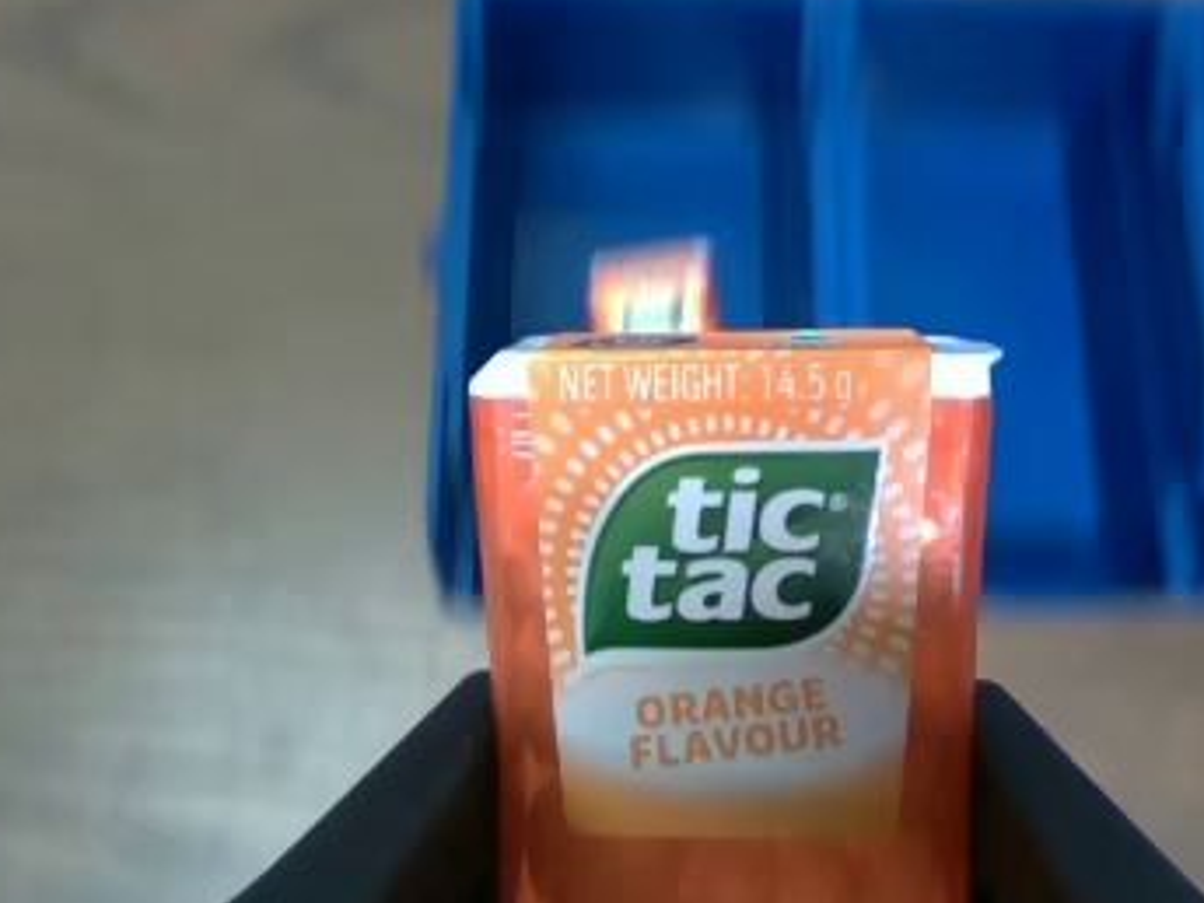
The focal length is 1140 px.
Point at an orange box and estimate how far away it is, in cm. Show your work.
Pixel: (729, 474)
Edge pixels: (491, 644), (974, 644)
Span in the image = 974 - 491 = 483 px
True span ~ 3.5 cm
Depth = focal length * true span / span in the image = 1140 * 3.5 / 483 = 8.3 cm
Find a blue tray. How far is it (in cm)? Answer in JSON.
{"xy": [1198, 190], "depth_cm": 30.0}
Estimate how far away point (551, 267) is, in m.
0.362
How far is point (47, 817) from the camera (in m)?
0.308
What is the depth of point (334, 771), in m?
0.316
